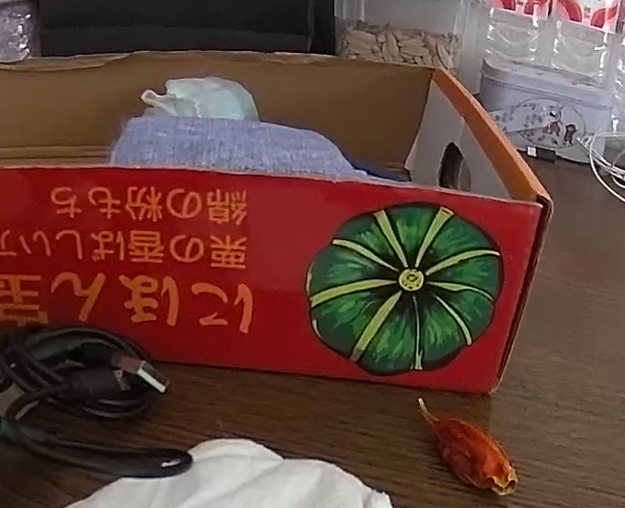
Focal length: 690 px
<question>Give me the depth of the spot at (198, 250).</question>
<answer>About 205 mm from the camera.</answer>
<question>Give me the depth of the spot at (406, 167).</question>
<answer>About 422 mm from the camera.</answer>
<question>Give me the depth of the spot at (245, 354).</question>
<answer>About 221 mm from the camera.</answer>
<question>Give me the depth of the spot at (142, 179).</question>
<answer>About 194 mm from the camera.</answer>
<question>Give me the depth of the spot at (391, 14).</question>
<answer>About 531 mm from the camera.</answer>
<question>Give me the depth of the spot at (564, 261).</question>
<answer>About 340 mm from the camera.</answer>
